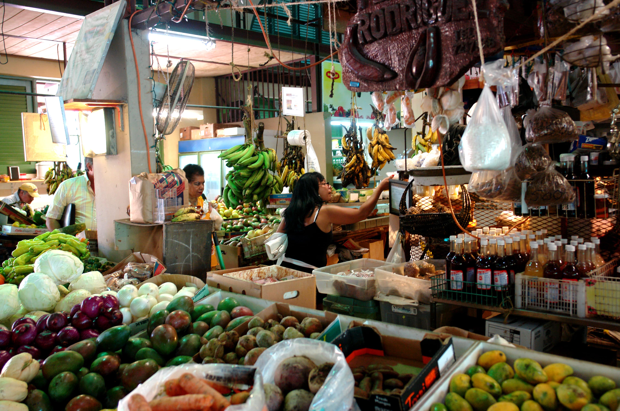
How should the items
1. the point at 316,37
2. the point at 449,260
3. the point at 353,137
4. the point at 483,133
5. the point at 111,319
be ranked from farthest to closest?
the point at 316,37, the point at 353,137, the point at 449,260, the point at 111,319, the point at 483,133

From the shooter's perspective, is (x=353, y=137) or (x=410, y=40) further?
(x=353, y=137)

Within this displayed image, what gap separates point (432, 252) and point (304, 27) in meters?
6.29

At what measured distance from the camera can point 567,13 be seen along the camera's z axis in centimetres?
156

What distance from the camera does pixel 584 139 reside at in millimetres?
2768

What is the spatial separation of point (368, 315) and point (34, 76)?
8.18 m

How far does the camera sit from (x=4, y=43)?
21.4ft

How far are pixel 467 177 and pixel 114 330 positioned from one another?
232 centimetres

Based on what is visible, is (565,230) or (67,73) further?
(67,73)

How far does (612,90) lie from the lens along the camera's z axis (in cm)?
288

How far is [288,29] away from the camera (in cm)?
777

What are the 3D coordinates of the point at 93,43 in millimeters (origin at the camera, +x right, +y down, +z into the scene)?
(-1859, -1387, 3613)

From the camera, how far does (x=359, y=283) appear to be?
2887 millimetres

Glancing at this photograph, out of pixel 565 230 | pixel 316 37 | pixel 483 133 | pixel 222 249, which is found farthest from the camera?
pixel 316 37

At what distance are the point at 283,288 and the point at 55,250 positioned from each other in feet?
5.30

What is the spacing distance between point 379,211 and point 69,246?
3705 millimetres

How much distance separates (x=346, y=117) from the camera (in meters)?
8.09

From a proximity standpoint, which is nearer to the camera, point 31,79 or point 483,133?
point 483,133

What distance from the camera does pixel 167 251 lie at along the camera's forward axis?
3.48m

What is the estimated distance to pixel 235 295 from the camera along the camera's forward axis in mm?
2469

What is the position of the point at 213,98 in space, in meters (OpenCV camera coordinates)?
(-2.29, -2.54, 10.00)

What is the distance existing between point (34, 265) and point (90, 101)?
54.8 inches

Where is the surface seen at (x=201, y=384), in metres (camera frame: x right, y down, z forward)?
(-0.32, 0.53, 1.25)
